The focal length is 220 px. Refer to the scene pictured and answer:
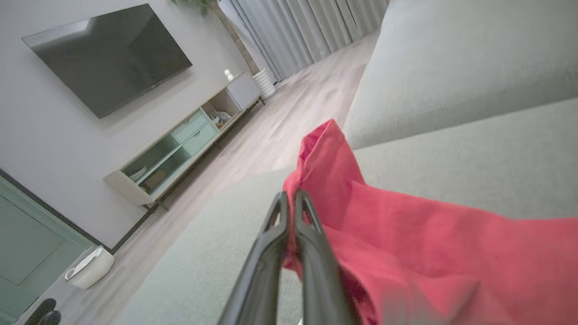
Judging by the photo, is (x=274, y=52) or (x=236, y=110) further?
(x=274, y=52)

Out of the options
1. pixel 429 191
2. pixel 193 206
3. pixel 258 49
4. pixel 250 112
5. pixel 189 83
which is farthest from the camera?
pixel 258 49

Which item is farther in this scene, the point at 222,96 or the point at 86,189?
the point at 222,96

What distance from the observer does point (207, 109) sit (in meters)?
2.682

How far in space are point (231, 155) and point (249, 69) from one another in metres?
1.734

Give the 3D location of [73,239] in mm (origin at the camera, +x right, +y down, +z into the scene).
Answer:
(-1752, 478, 1740)

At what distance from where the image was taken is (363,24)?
2.934 m

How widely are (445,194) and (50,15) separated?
2853 millimetres

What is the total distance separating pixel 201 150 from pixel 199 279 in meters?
2.036

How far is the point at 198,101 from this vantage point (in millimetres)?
2609

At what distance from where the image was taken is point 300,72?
11.485ft

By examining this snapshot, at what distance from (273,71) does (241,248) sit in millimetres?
4016

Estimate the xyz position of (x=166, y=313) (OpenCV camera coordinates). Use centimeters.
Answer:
(-18.0, 19.4, 31.9)

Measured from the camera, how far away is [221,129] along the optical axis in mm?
2471

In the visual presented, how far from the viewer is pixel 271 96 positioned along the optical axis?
3.262 m

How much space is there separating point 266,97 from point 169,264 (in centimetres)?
317.7

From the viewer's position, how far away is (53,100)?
1632 mm

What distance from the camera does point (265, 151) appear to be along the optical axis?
67.12 inches

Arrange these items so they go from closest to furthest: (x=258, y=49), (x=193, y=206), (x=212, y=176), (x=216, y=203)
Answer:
1. (x=216, y=203)
2. (x=193, y=206)
3. (x=212, y=176)
4. (x=258, y=49)

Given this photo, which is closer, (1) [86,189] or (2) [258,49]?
(1) [86,189]

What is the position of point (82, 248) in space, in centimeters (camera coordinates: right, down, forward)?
(-171.9, 56.4, 178.7)

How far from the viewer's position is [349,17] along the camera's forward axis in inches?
115.77

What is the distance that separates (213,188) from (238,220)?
1.404 metres
